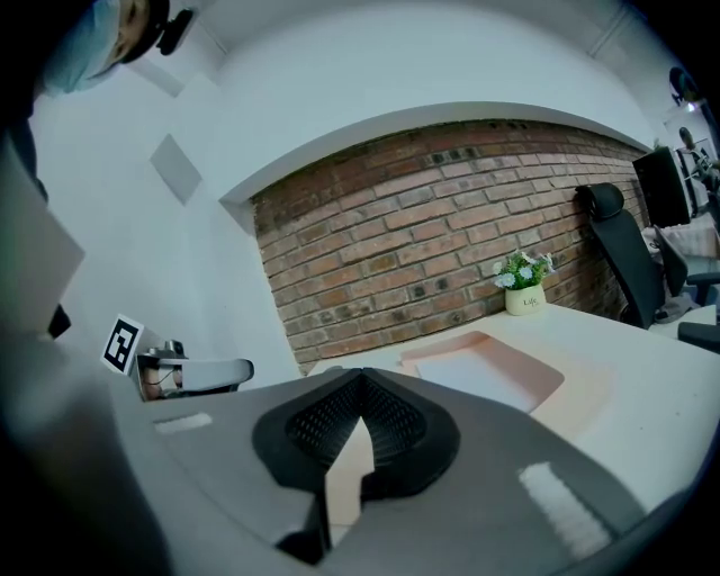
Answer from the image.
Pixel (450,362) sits 338 mm from the camera.
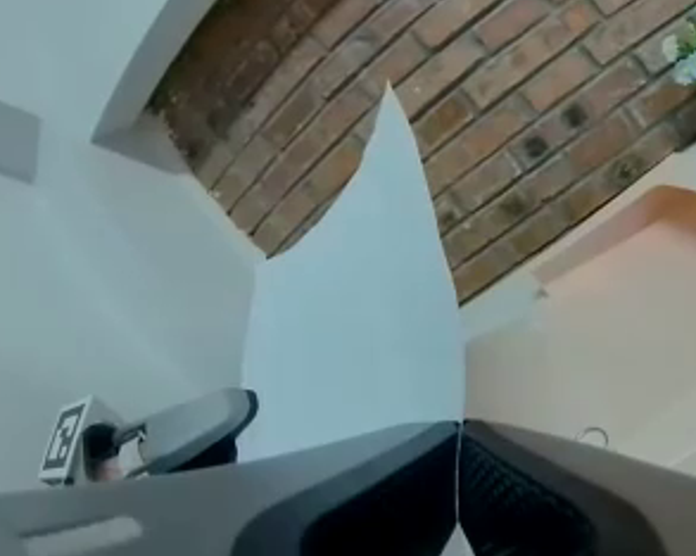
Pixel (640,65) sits 350 mm from the camera.
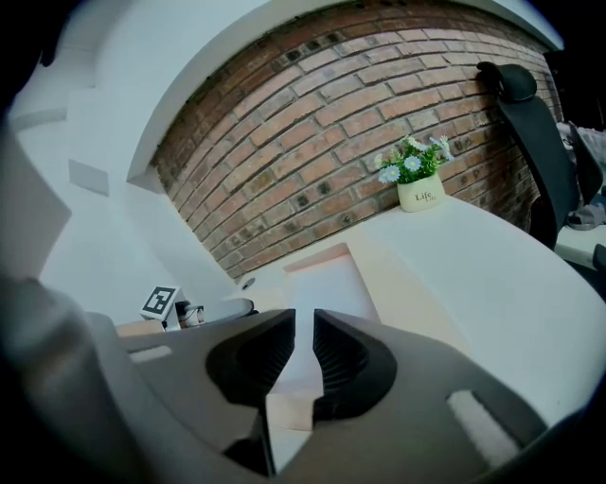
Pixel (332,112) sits 309 mm from the camera.
